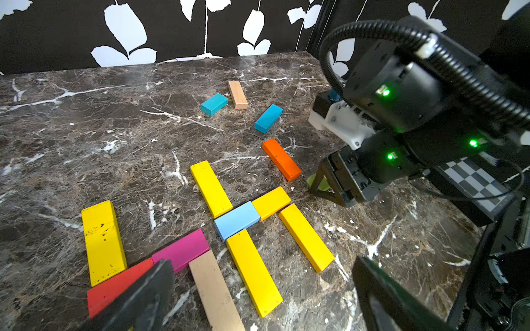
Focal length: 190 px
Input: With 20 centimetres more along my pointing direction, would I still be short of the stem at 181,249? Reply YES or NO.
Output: NO
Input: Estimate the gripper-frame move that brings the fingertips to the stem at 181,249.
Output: The gripper should go 3.8 inches to the left, 4.1 inches down and 3.7 inches forward.
